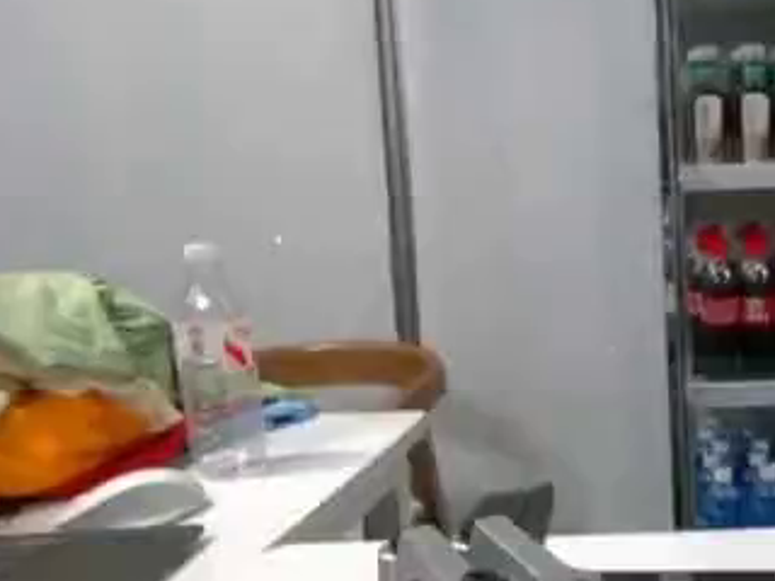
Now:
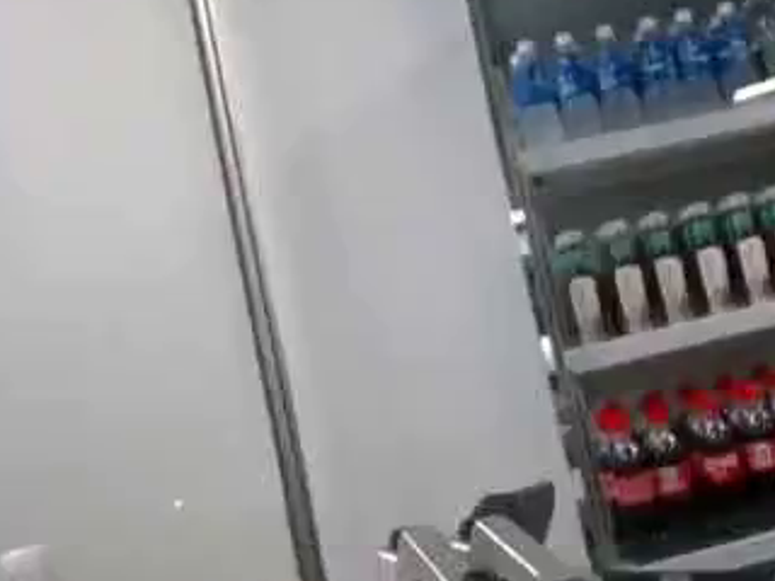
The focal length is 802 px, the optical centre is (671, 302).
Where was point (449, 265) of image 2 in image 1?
[575, 60]
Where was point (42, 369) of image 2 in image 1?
[191, 91]
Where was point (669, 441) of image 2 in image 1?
[762, 274]
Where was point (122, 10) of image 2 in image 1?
out of view
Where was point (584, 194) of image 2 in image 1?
[728, 10]
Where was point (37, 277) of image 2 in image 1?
[192, 1]
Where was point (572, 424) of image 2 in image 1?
[673, 239]
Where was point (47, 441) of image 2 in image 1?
[191, 159]
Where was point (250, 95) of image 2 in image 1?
out of view
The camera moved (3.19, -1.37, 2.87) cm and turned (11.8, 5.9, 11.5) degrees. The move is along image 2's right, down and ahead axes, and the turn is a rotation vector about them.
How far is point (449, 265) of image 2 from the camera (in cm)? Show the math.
In image 1: (575, 60)
Lens distortion: small
Without the rotation = (575, 60) rotated by (-11.8, -5.9, -11.5) degrees = (466, 259)
Parallax in x = 466 − 449 = 17 px
Pixels from centre = 466 − 671 = -205 px
Depth = (focal length × move right − pixels from centre × move ahead) / parallax = (802 × 3.19 − (-205) × 2.87) / 17 = (2558.38 − (-588.35)) / 17 = 3146.73 / 17 = 185.1 cm
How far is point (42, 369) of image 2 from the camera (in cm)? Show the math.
In image 1: (191, 91)
Lens distortion: too large to triangulate
Depth ≈ 174.5 cm
